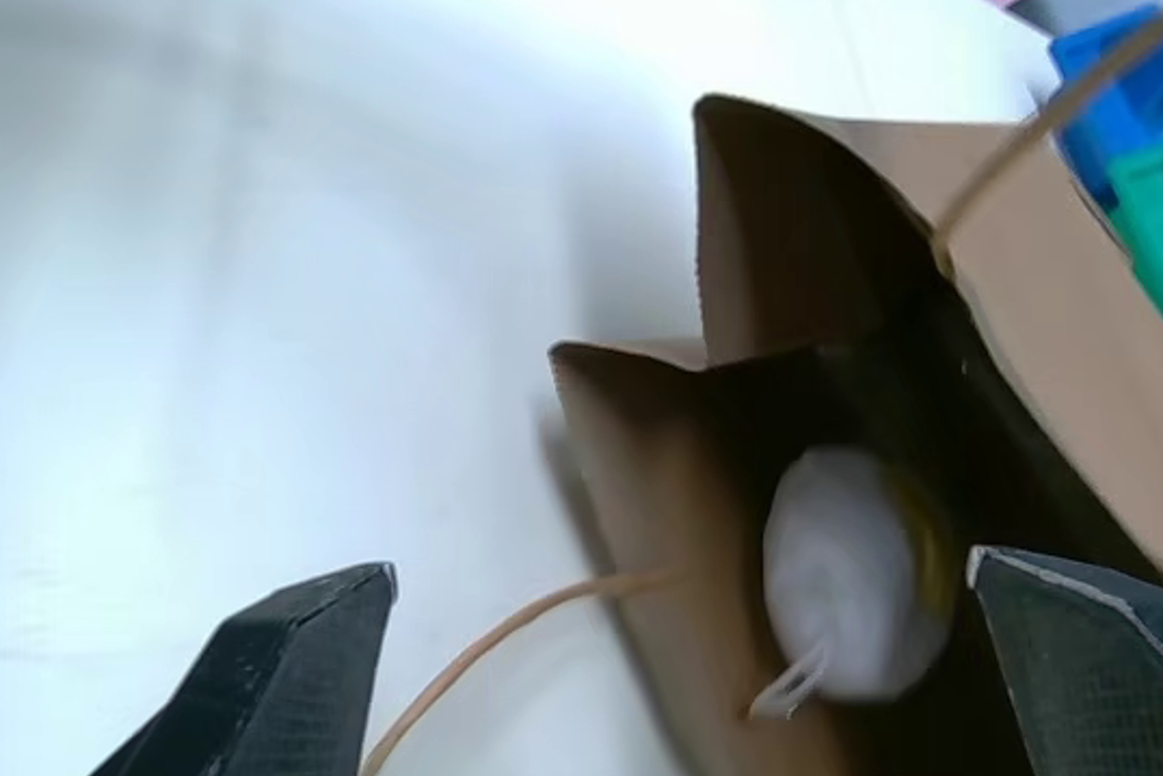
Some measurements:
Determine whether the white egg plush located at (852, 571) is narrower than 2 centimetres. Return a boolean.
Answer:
False
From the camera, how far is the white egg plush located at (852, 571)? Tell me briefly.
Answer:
That's 20.9 centimetres.
